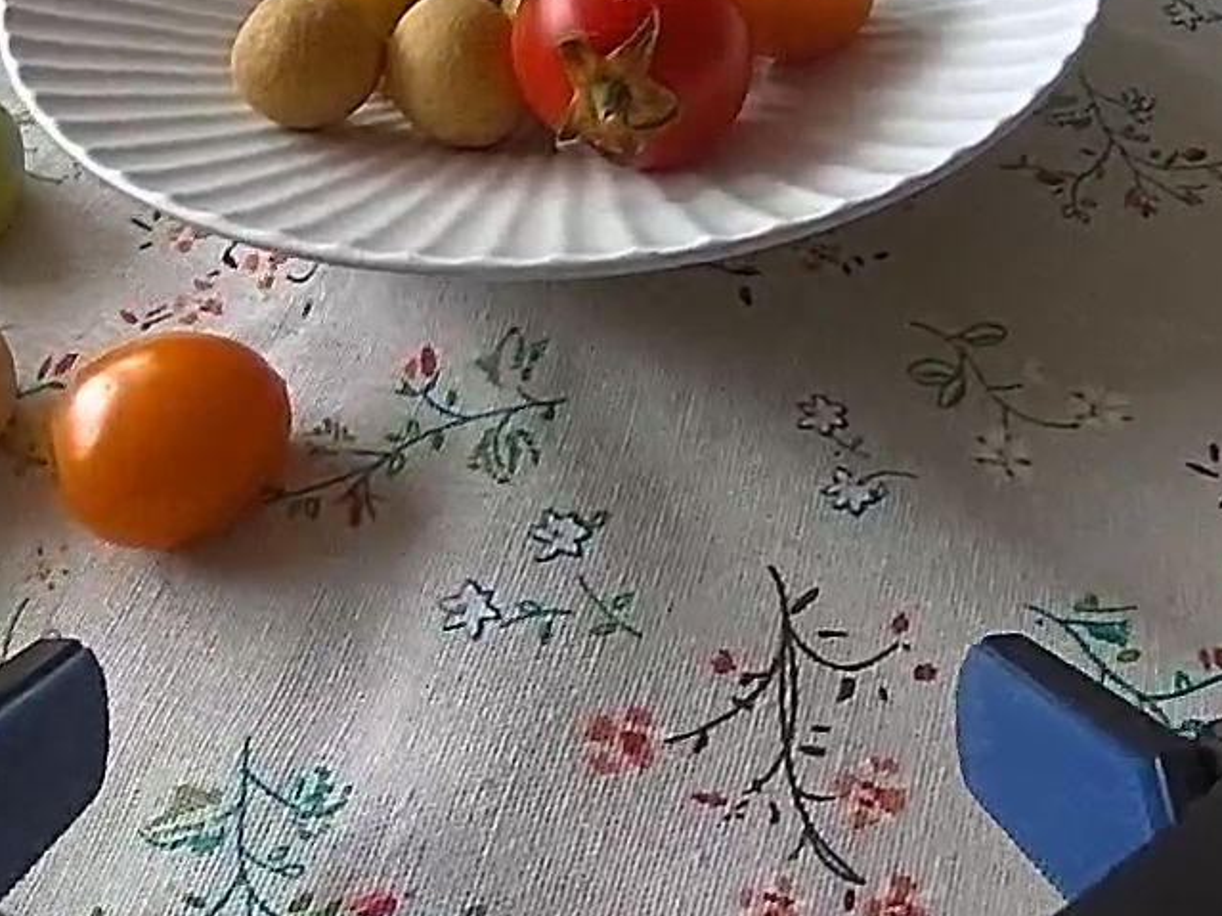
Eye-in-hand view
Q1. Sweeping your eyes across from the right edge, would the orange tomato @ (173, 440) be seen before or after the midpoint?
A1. after

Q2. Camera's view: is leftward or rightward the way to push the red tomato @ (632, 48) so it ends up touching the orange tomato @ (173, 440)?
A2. leftward

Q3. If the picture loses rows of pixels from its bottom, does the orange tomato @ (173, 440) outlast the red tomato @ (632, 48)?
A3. no

